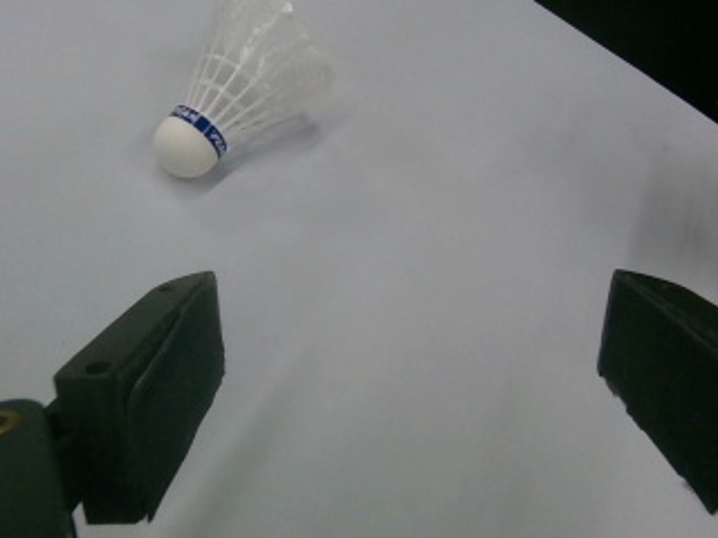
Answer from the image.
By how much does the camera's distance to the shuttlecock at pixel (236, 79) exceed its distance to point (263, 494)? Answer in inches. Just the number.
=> 1.6
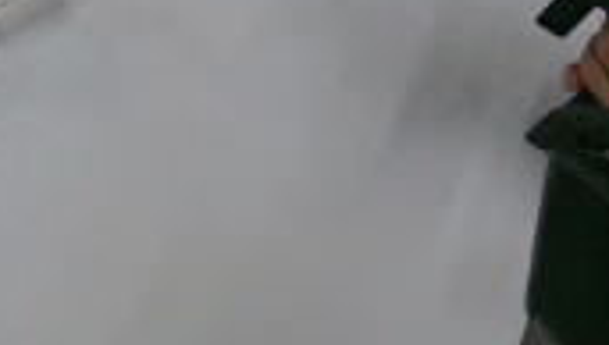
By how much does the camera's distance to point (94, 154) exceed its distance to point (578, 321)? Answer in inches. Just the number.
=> 9.7
